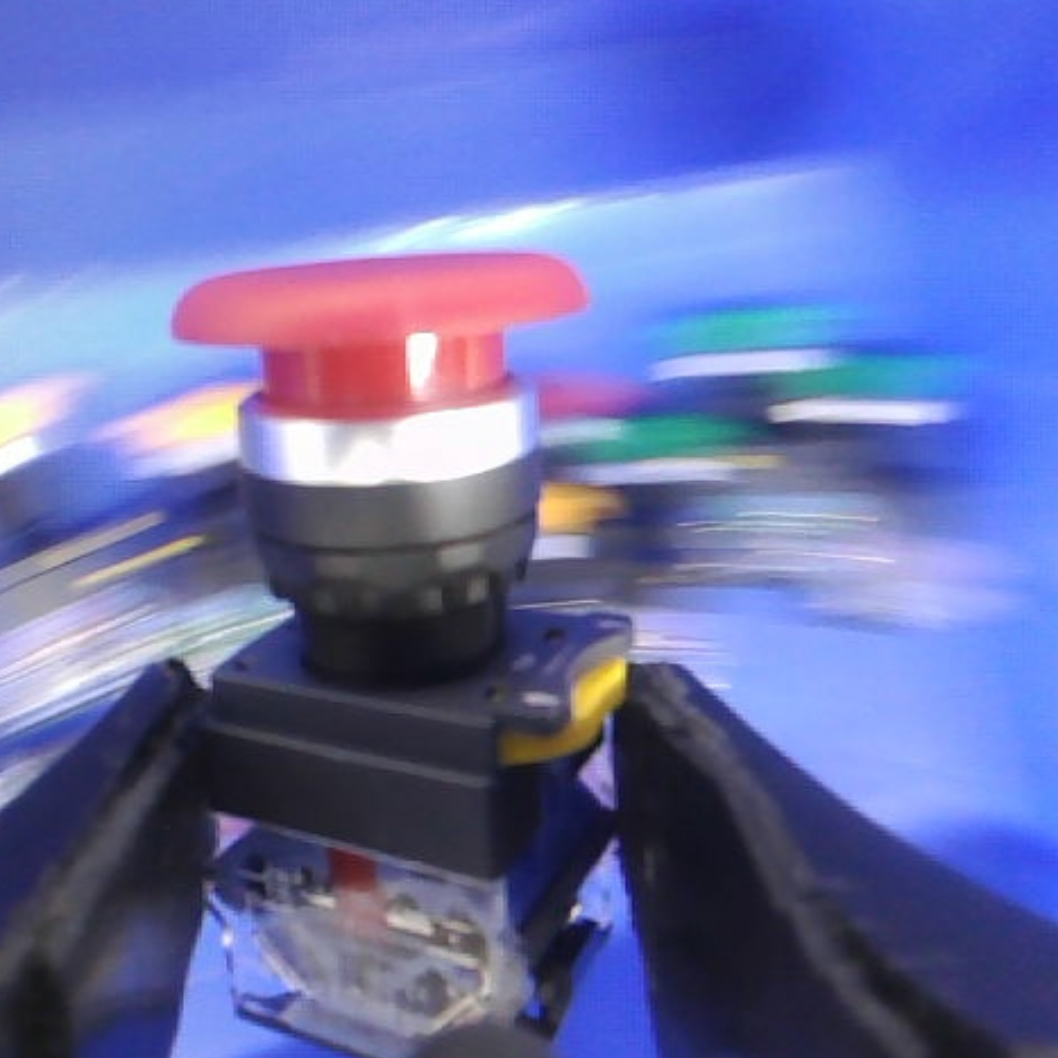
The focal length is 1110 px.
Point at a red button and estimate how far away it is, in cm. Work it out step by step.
Position in the image: (393, 334)
Opposite edges: (376, 258), (386, 416)
Apparent size = √((386 − 376)² + (416 − 258)²) = 158 px
Physical size ≈ 1.4 cm
Distance from the camera = focal length × physical size / apparent size = 1110 × 1.4 / 158 = 9.8 cm
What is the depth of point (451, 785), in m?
0.103
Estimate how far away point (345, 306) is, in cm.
9.7
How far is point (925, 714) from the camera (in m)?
0.320
